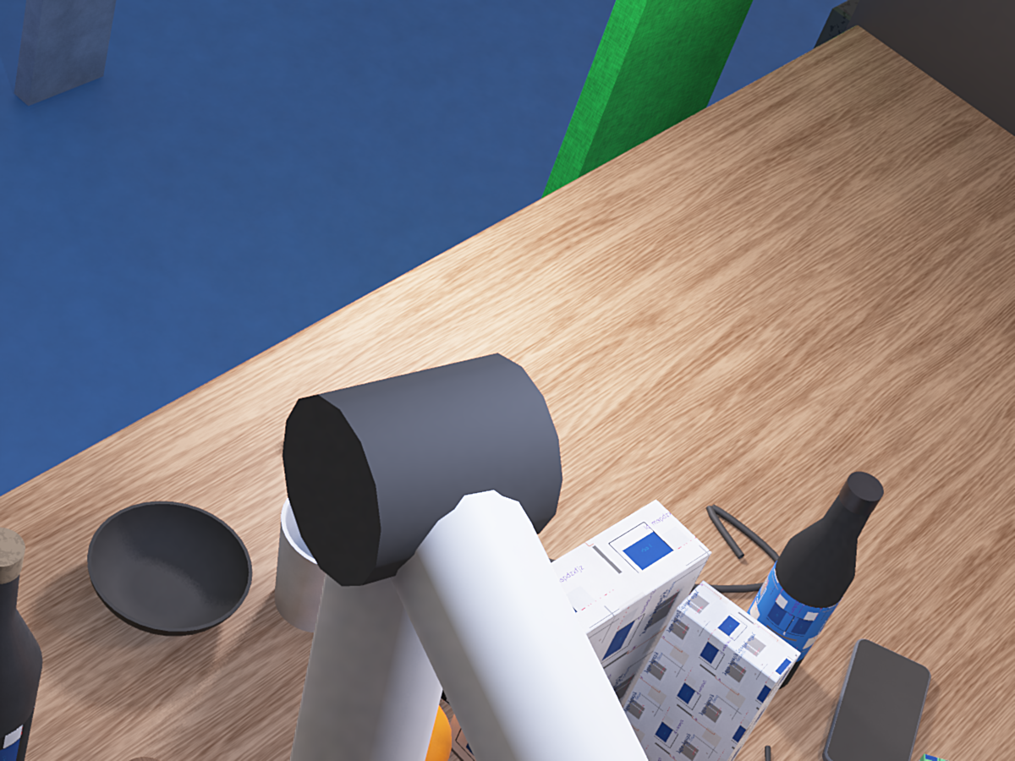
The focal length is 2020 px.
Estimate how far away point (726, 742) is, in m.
1.53
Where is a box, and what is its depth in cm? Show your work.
Location: (706, 681)
Endpoints: (652, 655), (757, 721)
Size in pixels = √((757 − 652)² + (721 − 655)²) = 124 px
Real size ≈ 9.3 cm
Depth = focal length × real size ÷ size in pixels = 2020 × 9.3 ÷ 124 = 151.5 cm
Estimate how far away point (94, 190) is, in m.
3.23
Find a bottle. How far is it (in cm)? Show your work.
Location: (816, 569)
Endpoints: (780, 554), (844, 594)
Size in pixels = √((844 − 780)² + (594 − 554)²) = 75 px
Real size ≈ 5.8 cm
Depth = focal length × real size ÷ size in pixels = 2020 × 5.8 ÷ 75 = 156.2 cm
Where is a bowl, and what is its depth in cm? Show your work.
Location: (169, 568)
Endpoints: (87, 555), (251, 582)
Size in pixels = √((251 − 87)² + (582 − 555)²) = 166 px
Real size ≈ 12.9 cm
Depth = focal length × real size ÷ size in pixels = 2020 × 12.9 ÷ 166 = 157.0 cm
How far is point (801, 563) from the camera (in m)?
1.60
